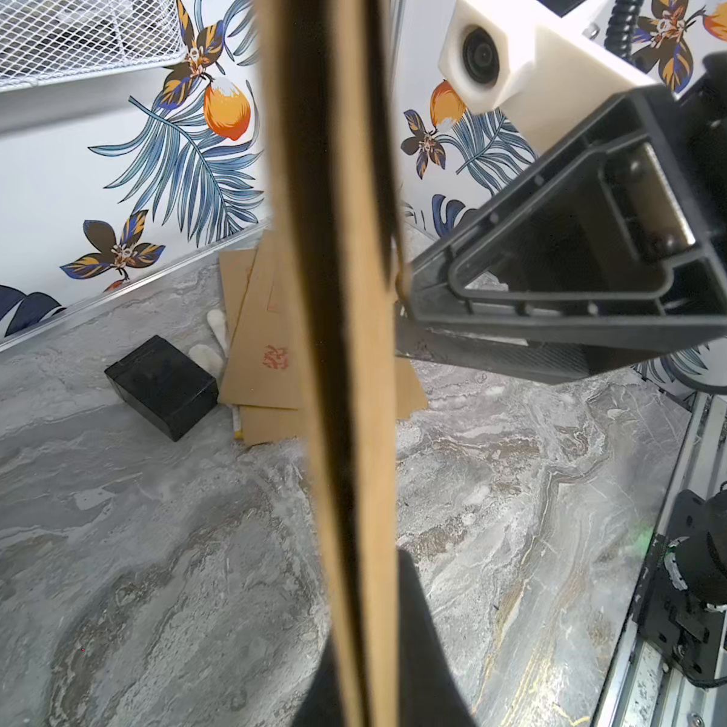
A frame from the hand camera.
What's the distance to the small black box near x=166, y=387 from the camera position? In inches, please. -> Approx. 18 inches
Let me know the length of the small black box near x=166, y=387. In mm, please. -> Approx. 108 millimetres
